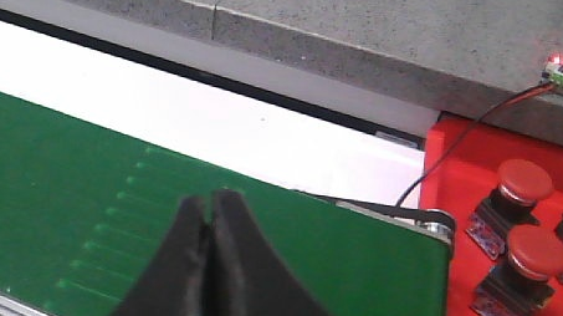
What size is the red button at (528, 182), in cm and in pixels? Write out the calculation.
Physical size ≈ 3.6 cm
Opposite edges: (500, 182), (551, 182)
Size in pixels = 551 - 500 = 51 px
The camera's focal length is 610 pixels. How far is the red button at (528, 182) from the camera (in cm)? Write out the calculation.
Depth = focal length × physical size / size in pixels = 610 × 3.6 / 51 = 43.1 cm
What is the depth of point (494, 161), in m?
0.55
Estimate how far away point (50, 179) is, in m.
0.42
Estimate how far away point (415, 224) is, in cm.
42.2
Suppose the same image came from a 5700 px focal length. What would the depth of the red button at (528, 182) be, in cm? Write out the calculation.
Depth = focal length × physical size / size in pixels = 5700 × 3.6 / 51 = 402.4 cm
